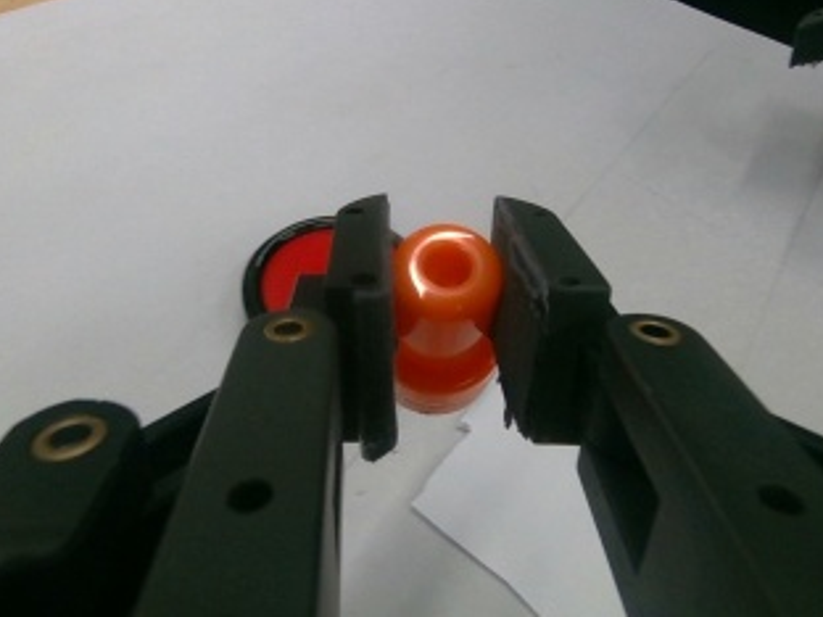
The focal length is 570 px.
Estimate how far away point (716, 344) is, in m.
0.226
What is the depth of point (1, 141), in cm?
23.6
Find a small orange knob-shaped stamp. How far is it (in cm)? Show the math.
Position in the image: (444, 259)
Opposite edges: (447, 225), (447, 410)
Apparent span = 410 - 225 = 185 px
Physical span ≈ 3.5 cm
Depth = focal length · physical span / apparent span = 570 · 3.5 / 185 = 10.8 cm
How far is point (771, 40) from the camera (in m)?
0.423
